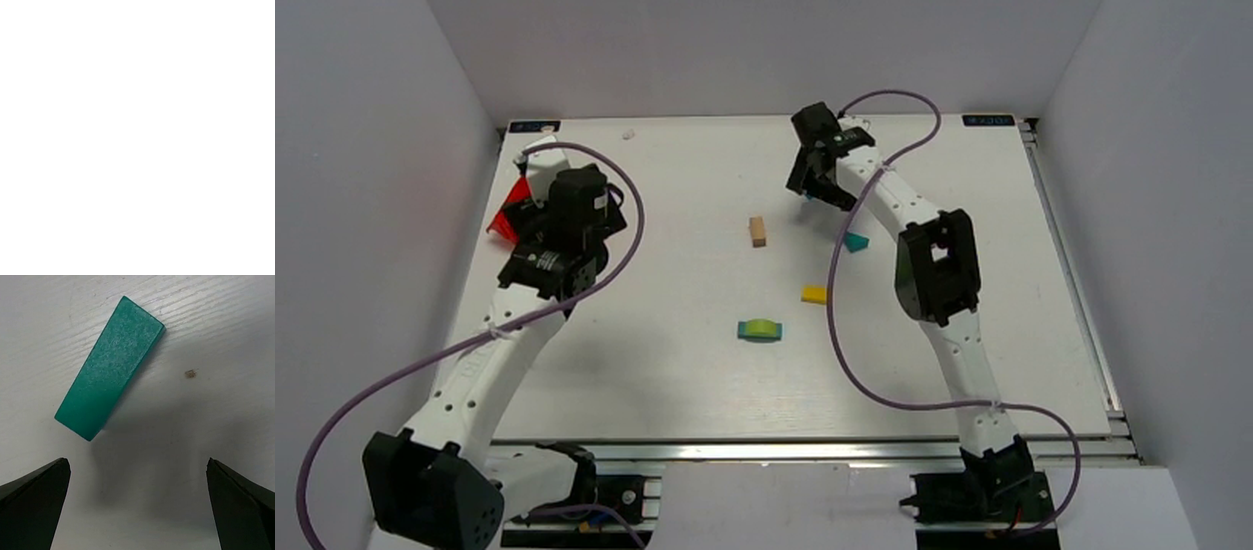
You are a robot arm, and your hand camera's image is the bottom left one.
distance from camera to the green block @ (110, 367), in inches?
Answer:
Maybe 5.3 inches.
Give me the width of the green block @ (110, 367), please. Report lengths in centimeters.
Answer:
Probably around 2.5 centimeters.
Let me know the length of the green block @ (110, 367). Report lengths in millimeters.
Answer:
around 76 millimeters
